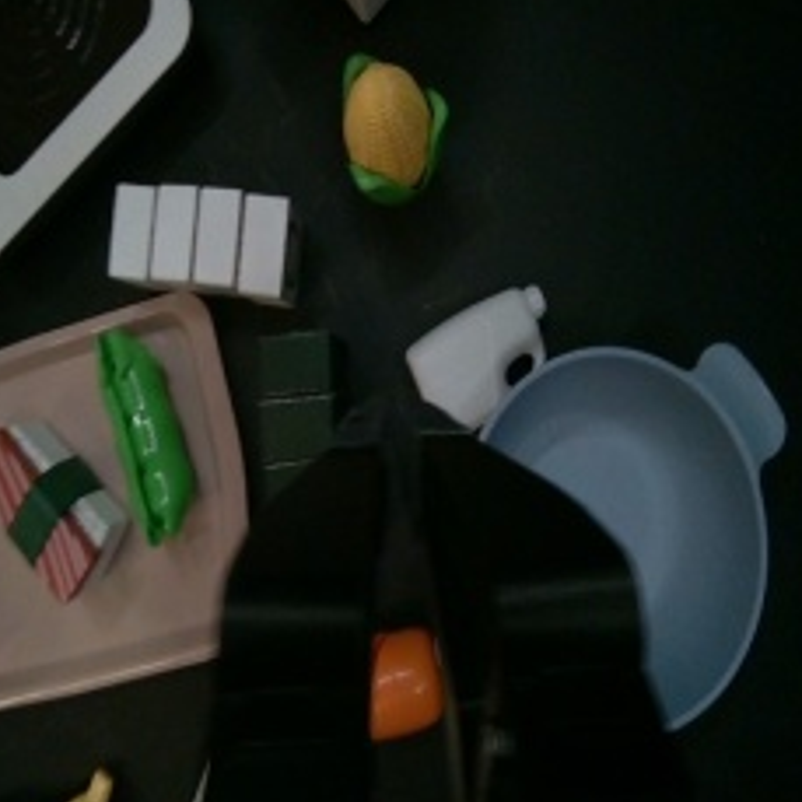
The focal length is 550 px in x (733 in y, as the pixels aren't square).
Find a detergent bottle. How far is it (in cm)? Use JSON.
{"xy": [471, 351], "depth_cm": 26.0}
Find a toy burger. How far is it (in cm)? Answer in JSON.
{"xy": [390, 120], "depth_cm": 22.4}
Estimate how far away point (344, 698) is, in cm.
7.0
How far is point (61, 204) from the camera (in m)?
0.32
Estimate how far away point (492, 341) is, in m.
0.26
